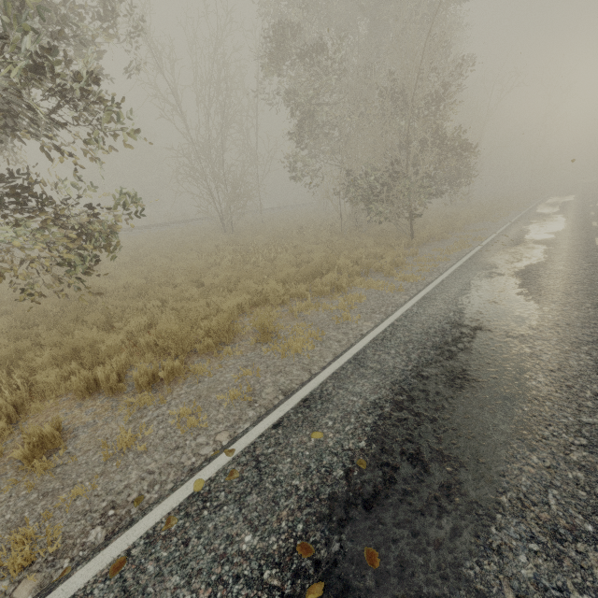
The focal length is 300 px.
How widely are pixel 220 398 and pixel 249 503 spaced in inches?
78.3

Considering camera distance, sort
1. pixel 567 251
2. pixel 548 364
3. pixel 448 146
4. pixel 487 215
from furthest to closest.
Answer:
pixel 487 215 → pixel 448 146 → pixel 567 251 → pixel 548 364

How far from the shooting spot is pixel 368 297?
27.5ft

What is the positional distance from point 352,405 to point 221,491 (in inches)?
74.1

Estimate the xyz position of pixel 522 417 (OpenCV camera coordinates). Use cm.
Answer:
(264, 139, 352)

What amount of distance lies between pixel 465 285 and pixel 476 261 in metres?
2.97

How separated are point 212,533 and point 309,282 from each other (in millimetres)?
8070

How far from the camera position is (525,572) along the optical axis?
216cm

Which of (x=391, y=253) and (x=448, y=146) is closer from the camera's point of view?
(x=391, y=253)

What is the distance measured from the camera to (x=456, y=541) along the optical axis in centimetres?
238

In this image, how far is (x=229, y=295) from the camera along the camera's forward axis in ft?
29.8

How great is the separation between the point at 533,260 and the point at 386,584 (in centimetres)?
1079

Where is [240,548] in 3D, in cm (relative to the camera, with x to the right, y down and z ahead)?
(-49, 208, 249)

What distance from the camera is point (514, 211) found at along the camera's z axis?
24047 millimetres

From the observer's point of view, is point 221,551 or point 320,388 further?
point 320,388

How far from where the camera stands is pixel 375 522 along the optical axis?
257 cm

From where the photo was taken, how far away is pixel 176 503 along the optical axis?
296cm

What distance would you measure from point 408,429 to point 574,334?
12.9 feet

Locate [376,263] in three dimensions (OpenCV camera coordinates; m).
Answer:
(2.95, -1.38, 11.45)

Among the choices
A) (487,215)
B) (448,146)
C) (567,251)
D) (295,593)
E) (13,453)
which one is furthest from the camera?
(487,215)

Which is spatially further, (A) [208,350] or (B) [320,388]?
(A) [208,350]

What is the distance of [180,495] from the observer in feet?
9.96
